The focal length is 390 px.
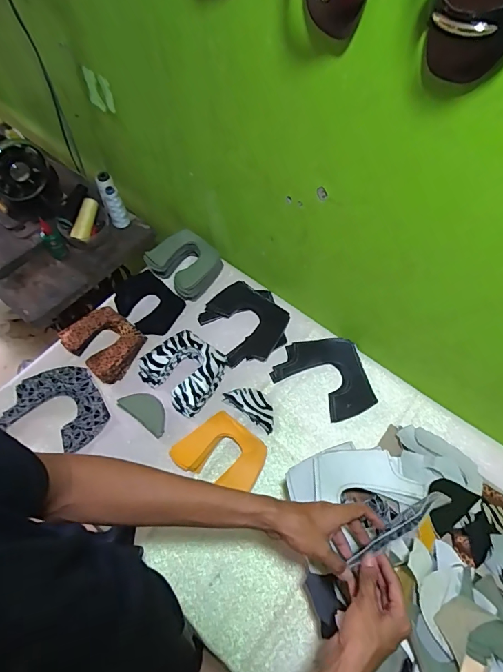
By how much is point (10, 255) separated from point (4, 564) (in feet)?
2.870

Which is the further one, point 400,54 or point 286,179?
point 286,179

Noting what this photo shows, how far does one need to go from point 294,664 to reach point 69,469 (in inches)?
19.43

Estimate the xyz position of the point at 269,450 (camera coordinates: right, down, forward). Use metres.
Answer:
(0.036, 0.225, 0.774)

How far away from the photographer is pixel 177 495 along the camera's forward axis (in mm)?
451

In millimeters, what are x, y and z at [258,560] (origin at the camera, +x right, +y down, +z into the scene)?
(12, 386, 678)

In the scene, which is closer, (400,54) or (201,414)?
(400,54)

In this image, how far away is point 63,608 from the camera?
0.297 m

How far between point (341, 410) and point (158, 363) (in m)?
0.388

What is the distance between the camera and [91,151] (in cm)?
104.2

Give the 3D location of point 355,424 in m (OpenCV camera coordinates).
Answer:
(0.211, 0.180, 0.800)

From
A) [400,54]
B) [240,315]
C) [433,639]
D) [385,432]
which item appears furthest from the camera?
[240,315]

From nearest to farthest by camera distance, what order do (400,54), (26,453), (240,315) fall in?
(26,453) → (400,54) → (240,315)

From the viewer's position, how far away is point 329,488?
2.076 ft

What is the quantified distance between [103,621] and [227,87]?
2.465ft

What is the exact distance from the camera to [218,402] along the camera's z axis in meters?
0.813

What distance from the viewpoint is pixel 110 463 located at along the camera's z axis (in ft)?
1.438

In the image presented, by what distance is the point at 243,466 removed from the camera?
738 millimetres

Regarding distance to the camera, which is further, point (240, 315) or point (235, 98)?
point (240, 315)

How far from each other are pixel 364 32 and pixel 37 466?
553 mm

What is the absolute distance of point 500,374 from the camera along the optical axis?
0.661 m

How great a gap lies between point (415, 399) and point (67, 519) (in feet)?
2.229

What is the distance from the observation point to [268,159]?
0.663 m
